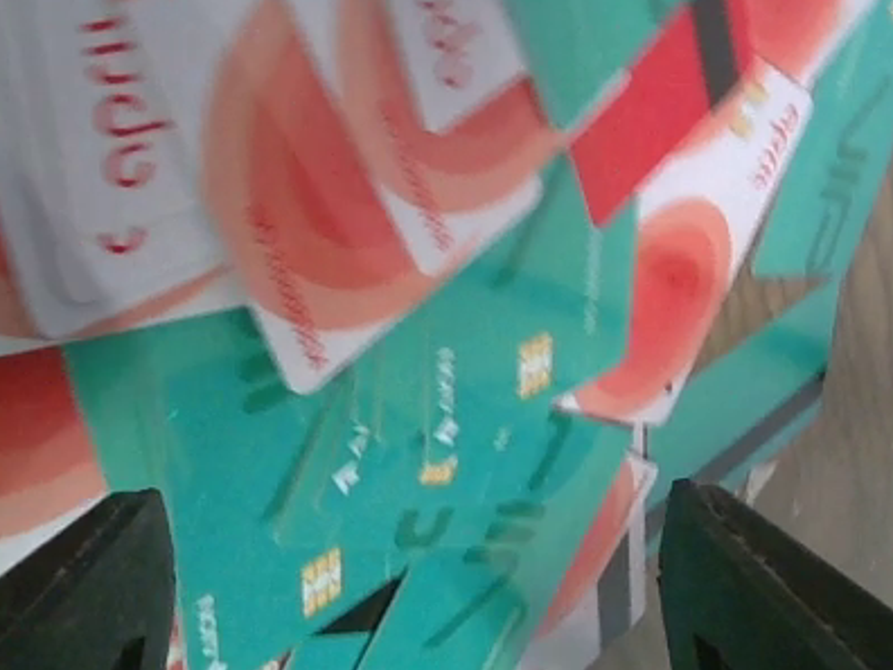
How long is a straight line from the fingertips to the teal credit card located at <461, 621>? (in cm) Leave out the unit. 10.6
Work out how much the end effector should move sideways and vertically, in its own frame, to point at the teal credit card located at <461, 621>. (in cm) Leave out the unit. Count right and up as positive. 1.0, -8.6
